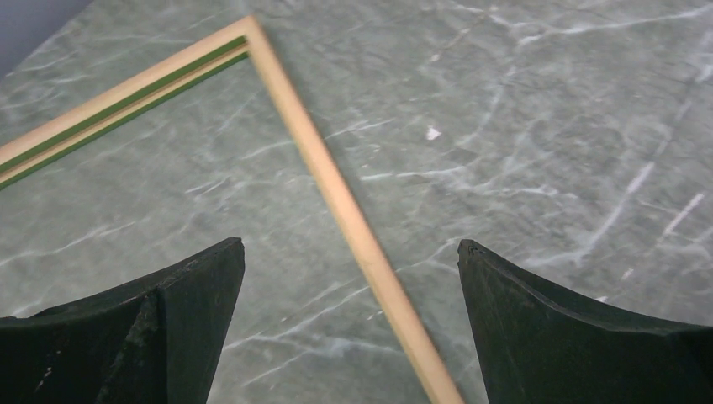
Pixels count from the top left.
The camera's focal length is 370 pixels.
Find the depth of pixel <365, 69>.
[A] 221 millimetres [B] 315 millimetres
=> B
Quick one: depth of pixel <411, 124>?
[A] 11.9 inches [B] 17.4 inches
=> A
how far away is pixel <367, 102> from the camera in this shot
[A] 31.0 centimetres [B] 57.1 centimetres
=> A
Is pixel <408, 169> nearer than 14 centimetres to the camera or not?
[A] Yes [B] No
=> B
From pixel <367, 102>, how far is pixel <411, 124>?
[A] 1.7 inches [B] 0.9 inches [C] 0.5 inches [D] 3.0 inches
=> A
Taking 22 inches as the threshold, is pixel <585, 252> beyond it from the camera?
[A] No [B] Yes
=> A
